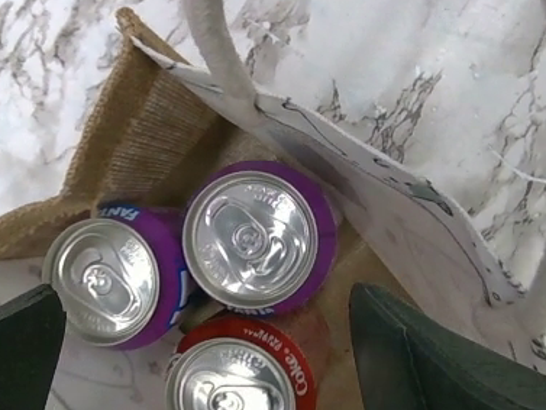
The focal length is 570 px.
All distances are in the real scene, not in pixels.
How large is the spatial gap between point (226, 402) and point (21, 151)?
9.37 inches

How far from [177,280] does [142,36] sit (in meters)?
0.099

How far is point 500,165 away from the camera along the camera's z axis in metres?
0.317

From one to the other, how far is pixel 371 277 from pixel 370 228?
0.035 metres

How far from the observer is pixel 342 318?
327 mm

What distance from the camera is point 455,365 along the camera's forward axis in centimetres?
9.0

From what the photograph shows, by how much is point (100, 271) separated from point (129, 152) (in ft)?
0.167

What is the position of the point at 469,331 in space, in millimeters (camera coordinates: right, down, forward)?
(74, 48, 217)

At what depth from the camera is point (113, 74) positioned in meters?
0.194

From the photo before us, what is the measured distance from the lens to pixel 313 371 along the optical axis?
0.781 feet

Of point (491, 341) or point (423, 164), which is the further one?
point (423, 164)

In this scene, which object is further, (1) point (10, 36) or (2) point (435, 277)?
(1) point (10, 36)

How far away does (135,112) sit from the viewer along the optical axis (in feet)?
0.707

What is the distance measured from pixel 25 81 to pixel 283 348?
260 mm

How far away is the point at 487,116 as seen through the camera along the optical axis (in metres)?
0.319

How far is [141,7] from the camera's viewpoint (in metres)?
0.355

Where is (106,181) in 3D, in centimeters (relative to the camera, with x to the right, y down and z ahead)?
(-6.7, -0.9, 22.3)

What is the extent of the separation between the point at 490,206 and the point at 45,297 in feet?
0.832

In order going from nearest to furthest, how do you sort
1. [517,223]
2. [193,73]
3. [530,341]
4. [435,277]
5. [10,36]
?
[530,341] → [193,73] → [435,277] → [517,223] → [10,36]

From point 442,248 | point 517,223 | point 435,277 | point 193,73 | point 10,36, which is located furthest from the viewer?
point 10,36

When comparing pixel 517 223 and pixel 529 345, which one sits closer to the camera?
pixel 529 345

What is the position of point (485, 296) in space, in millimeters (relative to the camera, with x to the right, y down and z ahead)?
(69, 30, 189)

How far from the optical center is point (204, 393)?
0.223m
